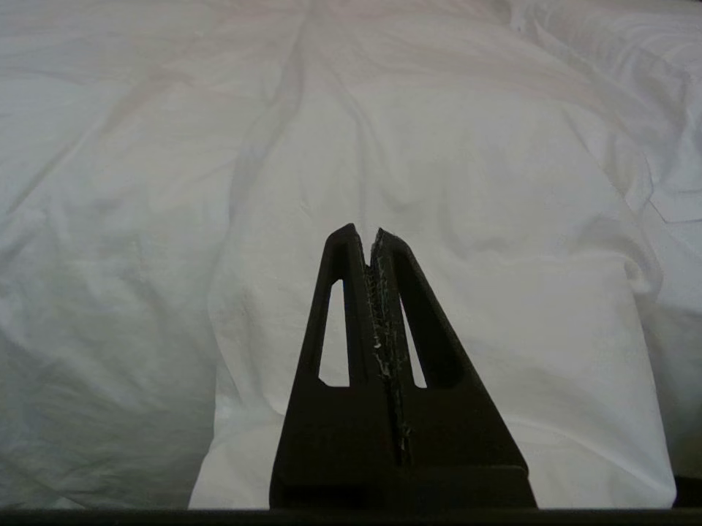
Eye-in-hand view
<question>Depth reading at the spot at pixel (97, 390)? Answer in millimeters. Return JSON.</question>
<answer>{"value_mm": 408}</answer>
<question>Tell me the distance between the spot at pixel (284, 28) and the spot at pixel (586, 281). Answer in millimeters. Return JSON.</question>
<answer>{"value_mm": 722}</answer>
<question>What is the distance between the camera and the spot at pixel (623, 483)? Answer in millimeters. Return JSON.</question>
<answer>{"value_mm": 289}</answer>
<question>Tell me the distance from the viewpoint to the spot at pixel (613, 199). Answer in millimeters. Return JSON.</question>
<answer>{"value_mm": 356}</answer>
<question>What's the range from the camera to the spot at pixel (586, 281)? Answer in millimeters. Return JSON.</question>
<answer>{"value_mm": 352}</answer>
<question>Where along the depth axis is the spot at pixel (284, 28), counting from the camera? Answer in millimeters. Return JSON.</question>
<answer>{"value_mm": 847}</answer>
